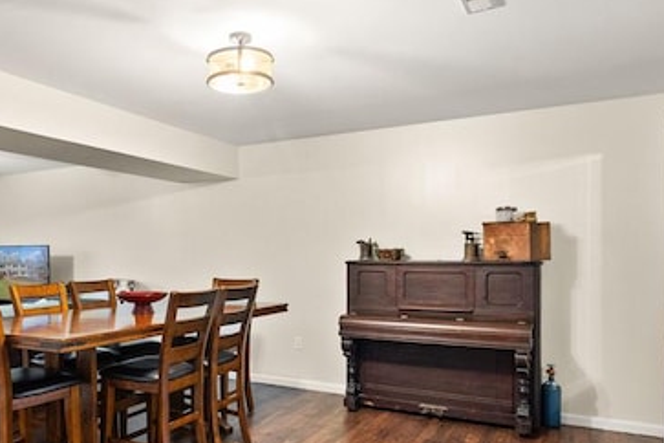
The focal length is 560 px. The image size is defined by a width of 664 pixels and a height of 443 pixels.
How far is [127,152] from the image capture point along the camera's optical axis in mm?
3937

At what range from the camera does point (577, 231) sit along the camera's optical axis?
14.2 ft

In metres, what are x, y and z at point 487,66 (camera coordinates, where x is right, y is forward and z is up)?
(0.84, 3.45, 0.86)

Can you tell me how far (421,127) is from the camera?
4.79 m

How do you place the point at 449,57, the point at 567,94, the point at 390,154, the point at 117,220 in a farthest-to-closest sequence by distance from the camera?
the point at 117,220 → the point at 390,154 → the point at 567,94 → the point at 449,57

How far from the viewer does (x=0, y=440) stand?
88.7 inches

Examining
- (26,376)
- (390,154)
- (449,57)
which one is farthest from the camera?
(390,154)

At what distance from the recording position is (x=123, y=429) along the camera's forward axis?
129 inches

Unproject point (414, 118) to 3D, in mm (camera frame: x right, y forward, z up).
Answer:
(600, 4590, 788)

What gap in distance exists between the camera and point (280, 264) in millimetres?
5168

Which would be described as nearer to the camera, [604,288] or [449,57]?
[449,57]

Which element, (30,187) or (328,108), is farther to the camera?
(30,187)

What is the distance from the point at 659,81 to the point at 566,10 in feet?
5.00

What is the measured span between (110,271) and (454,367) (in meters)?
3.86

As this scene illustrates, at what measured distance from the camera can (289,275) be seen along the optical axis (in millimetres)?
5126

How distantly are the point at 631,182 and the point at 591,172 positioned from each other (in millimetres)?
243

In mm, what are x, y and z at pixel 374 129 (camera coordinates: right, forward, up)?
(317, 4895, 763)

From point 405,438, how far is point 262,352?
73.6 inches

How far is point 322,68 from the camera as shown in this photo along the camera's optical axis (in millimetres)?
3313

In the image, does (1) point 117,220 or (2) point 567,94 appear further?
(1) point 117,220

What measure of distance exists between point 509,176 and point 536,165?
0.19m

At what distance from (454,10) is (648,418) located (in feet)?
10.2

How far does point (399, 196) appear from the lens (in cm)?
482
